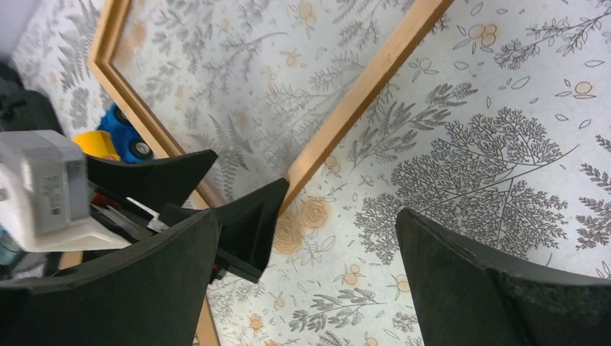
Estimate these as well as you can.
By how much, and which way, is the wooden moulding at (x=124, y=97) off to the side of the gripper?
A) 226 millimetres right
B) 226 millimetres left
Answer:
B)
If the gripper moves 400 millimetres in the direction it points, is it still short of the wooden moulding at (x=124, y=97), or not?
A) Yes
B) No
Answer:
B)
